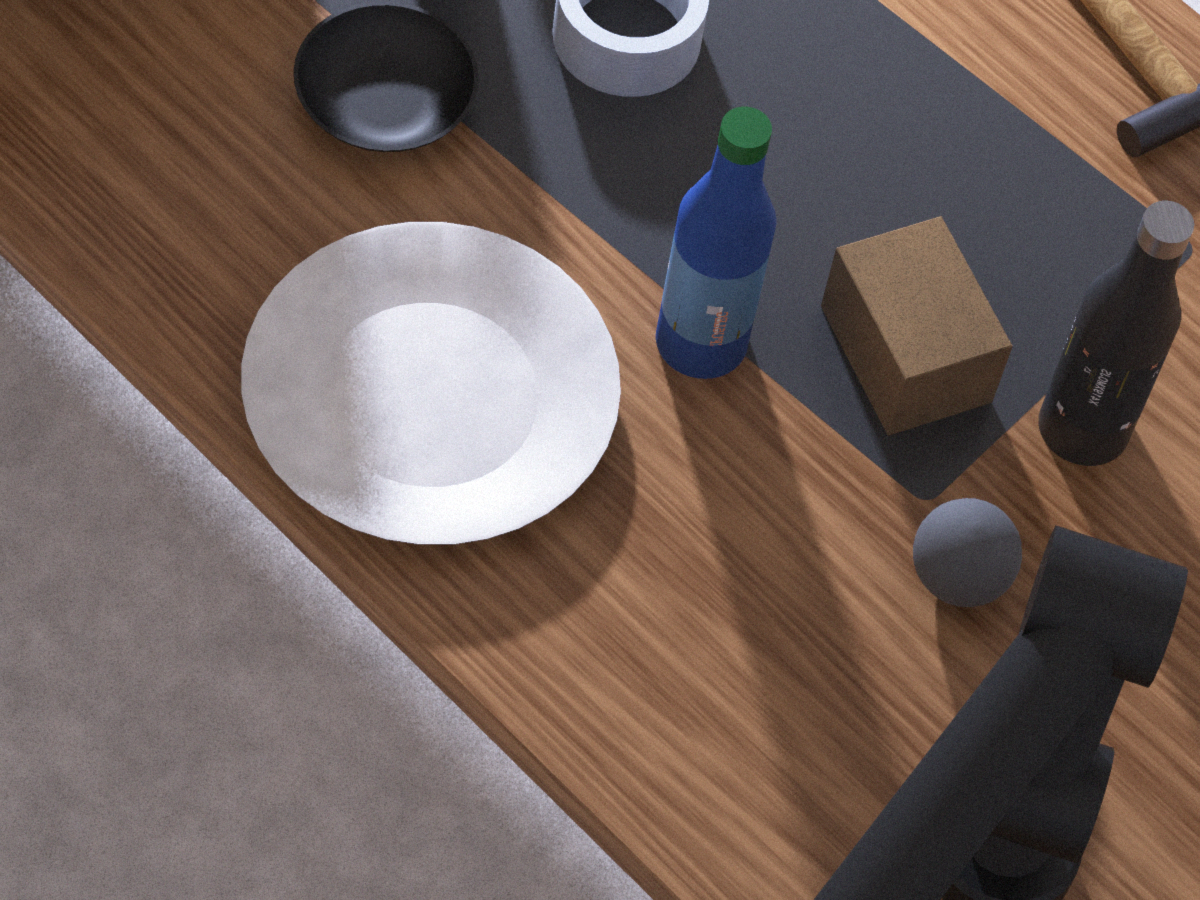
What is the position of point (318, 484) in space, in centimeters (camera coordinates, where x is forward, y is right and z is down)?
(202.3, -17.3, 2.1)

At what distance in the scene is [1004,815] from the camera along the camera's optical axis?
6.020 feet

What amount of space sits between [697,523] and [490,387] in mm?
159

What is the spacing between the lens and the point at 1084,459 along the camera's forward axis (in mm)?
2092

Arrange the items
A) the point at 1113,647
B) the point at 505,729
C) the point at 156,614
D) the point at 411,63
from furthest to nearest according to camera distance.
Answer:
the point at 156,614 → the point at 411,63 → the point at 505,729 → the point at 1113,647

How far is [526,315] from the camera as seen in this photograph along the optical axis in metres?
2.108

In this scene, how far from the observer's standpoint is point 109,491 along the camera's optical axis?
10.031 ft

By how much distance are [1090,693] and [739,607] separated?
32.2 cm

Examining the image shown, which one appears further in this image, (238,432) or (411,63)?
(411,63)

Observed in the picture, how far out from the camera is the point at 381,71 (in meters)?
2.203

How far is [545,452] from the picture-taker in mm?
2057

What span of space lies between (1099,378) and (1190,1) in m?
1.550

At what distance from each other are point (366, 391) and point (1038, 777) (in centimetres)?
51.3

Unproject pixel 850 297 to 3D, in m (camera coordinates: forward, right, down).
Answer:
(2.085, 0.159, -0.097)

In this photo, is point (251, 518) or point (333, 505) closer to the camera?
point (333, 505)

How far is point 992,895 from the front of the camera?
6.242 feet

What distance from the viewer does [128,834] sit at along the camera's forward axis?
2885 millimetres
